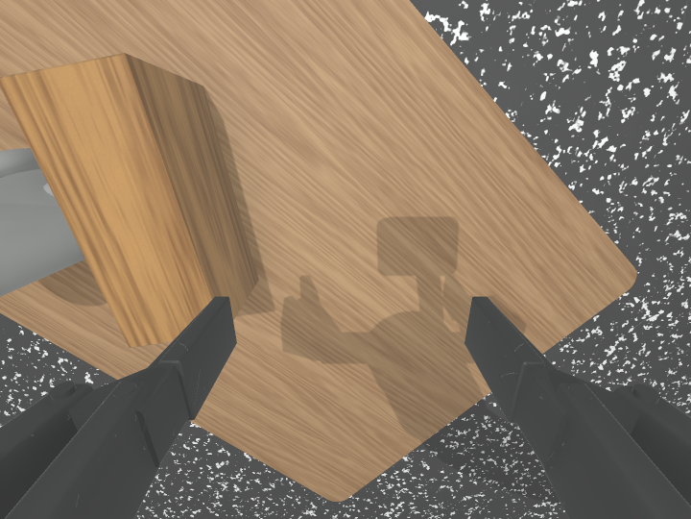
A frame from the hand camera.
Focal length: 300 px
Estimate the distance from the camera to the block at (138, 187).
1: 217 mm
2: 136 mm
2
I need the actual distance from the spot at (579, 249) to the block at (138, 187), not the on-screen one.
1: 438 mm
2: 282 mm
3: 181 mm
2
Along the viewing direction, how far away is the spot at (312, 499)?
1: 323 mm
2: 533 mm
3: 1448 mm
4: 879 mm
1
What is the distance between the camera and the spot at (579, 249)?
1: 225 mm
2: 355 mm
1
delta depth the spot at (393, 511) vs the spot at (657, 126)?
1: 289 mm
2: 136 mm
2
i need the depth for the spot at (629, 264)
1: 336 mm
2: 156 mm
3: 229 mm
3
